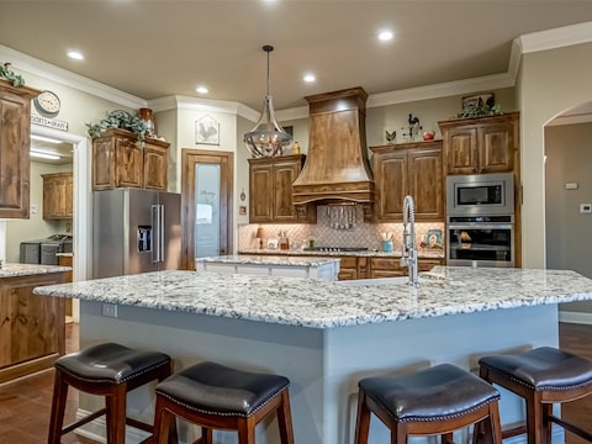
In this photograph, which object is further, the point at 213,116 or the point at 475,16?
the point at 213,116

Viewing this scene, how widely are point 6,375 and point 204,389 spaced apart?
265 centimetres

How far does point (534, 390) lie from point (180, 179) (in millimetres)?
5060

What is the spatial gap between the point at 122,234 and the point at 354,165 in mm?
3091

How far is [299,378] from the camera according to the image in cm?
167

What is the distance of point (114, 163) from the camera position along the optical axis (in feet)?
16.0

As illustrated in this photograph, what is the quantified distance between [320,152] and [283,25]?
7.35 ft

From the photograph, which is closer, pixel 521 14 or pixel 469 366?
pixel 469 366

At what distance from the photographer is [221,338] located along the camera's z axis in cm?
187

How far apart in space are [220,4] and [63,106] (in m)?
2.60

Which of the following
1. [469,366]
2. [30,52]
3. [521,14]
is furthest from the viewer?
[30,52]

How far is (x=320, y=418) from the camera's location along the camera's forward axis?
1.63 metres

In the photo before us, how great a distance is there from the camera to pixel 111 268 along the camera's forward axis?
4.87m

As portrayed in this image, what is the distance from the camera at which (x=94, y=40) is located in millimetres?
4023

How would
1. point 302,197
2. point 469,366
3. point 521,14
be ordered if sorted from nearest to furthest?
point 469,366 → point 521,14 → point 302,197

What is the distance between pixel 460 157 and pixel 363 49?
163cm

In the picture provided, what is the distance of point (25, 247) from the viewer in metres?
7.10

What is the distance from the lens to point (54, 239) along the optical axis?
23.8 ft

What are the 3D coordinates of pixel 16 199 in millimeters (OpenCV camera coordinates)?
(-2349, -193, 3446)

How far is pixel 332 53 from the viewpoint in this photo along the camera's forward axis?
4.24 meters

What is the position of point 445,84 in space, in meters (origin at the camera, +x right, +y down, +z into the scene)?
(1.99, -1.82, 5.10)

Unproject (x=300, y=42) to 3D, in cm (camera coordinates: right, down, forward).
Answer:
(5, -182, 399)

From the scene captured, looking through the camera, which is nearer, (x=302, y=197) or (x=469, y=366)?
(x=469, y=366)
